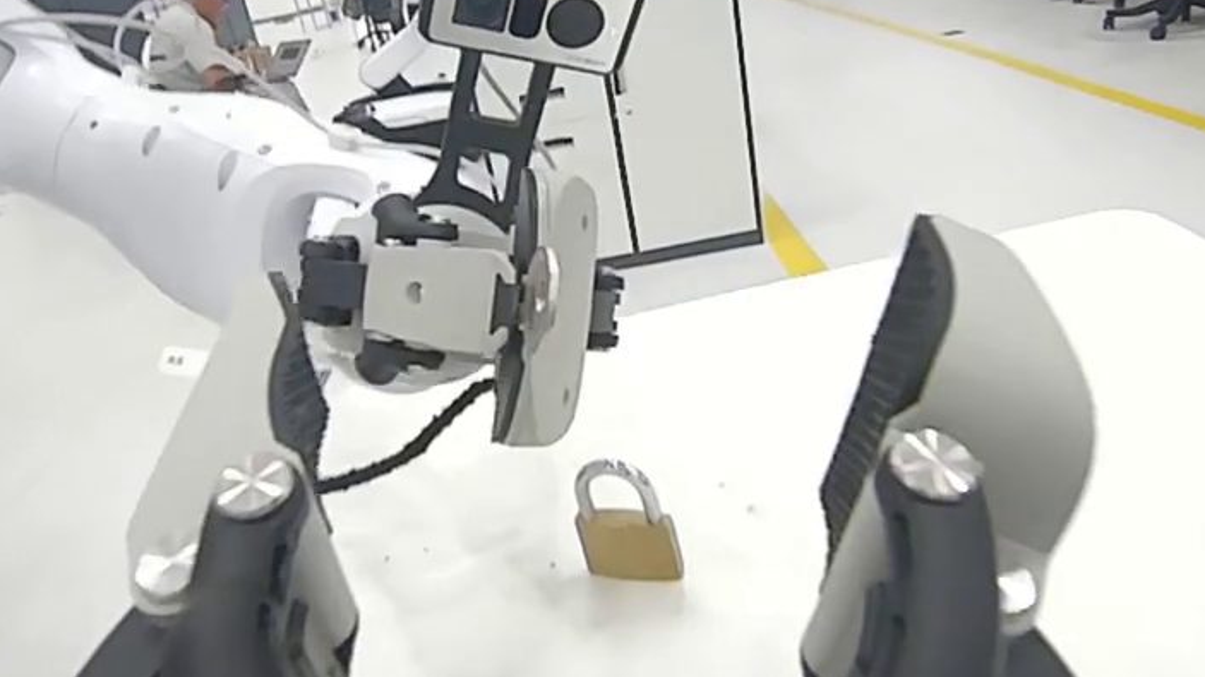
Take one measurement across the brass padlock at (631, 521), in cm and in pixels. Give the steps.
Physical size ≈ 4.3 cm
Edge pixels: (576, 521), (671, 521)
Size in the image = 671 - 576 = 95 px
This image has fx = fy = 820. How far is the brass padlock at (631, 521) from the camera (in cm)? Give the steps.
Distance = focal length × physical size / size in the image = 820 × 4.3 / 95 = 37.1 cm
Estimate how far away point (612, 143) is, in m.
2.099
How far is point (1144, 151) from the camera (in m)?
2.350
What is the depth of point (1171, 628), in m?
0.282
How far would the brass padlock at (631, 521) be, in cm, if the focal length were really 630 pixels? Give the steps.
Distance = focal length × physical size / size in the image = 630 × 4.3 / 95 = 28.5 cm
